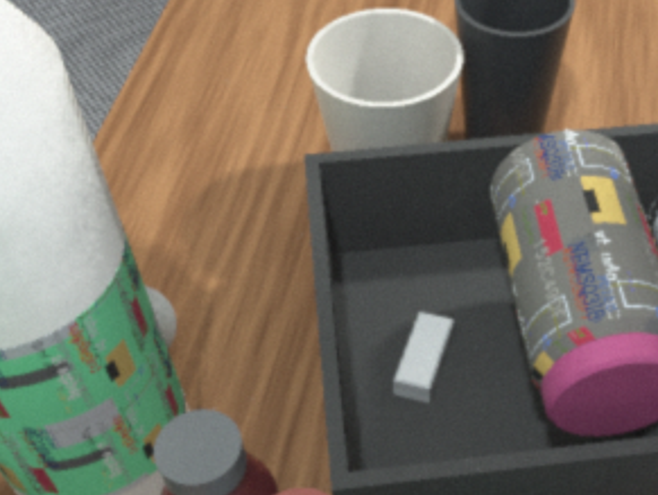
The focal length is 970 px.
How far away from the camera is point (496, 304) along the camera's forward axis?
535 mm

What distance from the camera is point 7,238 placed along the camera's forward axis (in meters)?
0.316

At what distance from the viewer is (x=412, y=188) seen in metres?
0.535

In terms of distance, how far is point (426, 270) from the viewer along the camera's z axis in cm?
55.6

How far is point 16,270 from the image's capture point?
32.5cm

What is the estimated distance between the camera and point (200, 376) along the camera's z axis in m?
0.522

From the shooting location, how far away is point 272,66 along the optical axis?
69.6cm

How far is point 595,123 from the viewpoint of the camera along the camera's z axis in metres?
0.634
